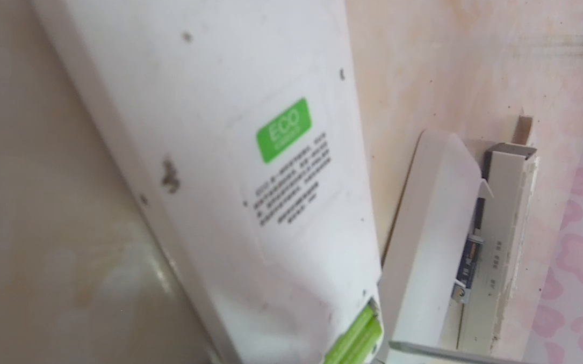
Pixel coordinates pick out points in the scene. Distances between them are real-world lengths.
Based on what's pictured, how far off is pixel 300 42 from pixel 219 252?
4.1 cm

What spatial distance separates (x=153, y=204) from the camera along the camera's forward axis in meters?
0.059

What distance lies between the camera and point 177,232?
6.1cm

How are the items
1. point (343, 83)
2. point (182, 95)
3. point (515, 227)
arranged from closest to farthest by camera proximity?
point (182, 95) < point (343, 83) < point (515, 227)

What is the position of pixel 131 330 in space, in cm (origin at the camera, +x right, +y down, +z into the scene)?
(-3.4, 2.9, 7.6)

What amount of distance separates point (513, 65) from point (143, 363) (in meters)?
0.266

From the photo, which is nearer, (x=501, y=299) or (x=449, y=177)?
(x=449, y=177)

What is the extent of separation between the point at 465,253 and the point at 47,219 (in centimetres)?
23.6

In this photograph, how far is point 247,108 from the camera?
6.4 centimetres

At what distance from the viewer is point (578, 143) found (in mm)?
596

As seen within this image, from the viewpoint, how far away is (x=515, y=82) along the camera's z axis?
254 mm

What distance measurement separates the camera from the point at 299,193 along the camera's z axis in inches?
3.09

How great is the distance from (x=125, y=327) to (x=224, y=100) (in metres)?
0.050

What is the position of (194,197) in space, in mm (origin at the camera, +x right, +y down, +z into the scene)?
(-17, 2, 61)

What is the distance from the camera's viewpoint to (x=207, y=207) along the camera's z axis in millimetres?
63

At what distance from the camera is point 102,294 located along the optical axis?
0.230 feet

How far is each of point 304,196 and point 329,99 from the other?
0.069 ft

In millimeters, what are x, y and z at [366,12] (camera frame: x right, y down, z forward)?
(23, -50, 113)

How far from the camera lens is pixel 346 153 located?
0.291ft

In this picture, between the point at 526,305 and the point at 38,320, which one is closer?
the point at 38,320

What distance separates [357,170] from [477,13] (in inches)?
5.39

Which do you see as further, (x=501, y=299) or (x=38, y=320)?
(x=501, y=299)

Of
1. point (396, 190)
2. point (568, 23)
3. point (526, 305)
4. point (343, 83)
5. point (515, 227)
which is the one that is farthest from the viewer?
point (526, 305)
